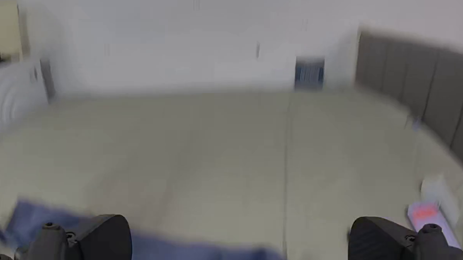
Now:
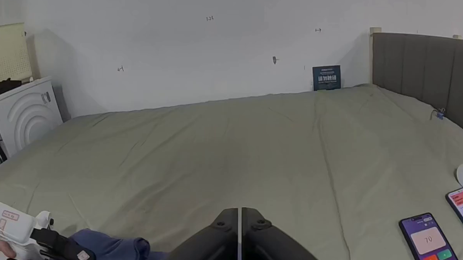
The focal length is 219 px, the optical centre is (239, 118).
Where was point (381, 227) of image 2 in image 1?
[326, 232]
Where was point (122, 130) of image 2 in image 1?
[100, 112]
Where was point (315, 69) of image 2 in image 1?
[298, 59]
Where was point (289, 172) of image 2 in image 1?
[246, 166]
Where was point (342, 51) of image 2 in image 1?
[329, 43]
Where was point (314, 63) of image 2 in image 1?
[298, 53]
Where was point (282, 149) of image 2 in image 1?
[245, 142]
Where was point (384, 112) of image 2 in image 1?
[359, 113]
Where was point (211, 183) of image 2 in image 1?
[169, 170]
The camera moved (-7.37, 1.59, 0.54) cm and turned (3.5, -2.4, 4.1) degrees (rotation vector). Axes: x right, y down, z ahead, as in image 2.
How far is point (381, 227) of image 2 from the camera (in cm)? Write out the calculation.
In image 1: (326, 232)
Lens distortion: too large to triangulate
Estimated depth ≈ 31.3 cm
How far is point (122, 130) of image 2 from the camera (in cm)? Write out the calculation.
In image 1: (100, 112)
Lens distortion: too large to triangulate
Estimated depth ≈ 92.7 cm
